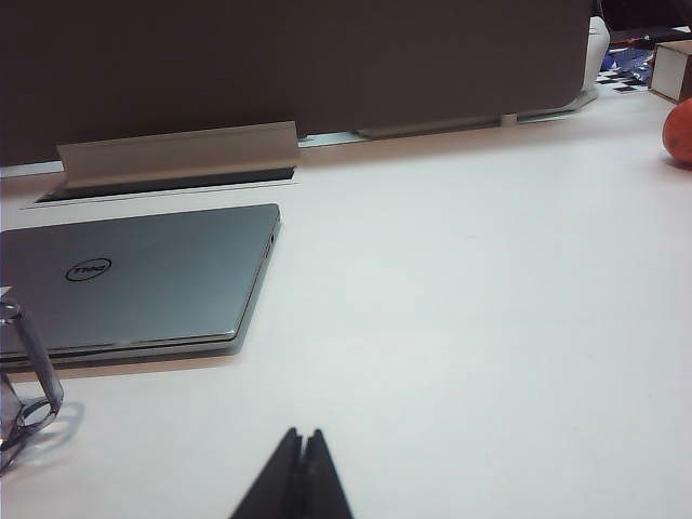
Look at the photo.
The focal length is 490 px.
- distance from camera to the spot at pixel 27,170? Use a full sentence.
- From the viewpoint of this photo, the spot at pixel 27,170 is 848 millimeters away.
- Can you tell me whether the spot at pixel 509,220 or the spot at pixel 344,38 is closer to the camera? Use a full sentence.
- In the comparison between the spot at pixel 509,220 and the spot at pixel 344,38, the closer to the camera is the spot at pixel 509,220.
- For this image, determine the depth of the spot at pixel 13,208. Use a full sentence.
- Measured from the camera, the spot at pixel 13,208 is 695 millimeters away.
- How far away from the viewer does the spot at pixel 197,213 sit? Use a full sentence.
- The camera's distance to the spot at pixel 197,213 comes out to 545 millimeters.
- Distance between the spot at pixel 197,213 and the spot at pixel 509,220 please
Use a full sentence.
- A string stretched from the spot at pixel 197,213 to the spot at pixel 509,220 would measure 333 millimeters.
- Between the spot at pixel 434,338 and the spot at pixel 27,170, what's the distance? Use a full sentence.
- The straight-line distance between the spot at pixel 434,338 and the spot at pixel 27,170 is 819 millimeters.
